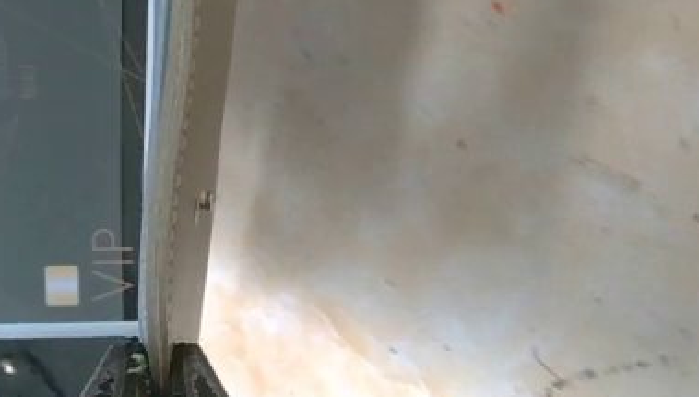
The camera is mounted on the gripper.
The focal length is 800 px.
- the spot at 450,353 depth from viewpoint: 203 mm
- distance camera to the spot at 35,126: 177 mm
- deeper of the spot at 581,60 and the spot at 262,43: the spot at 262,43
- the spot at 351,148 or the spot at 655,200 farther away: the spot at 351,148
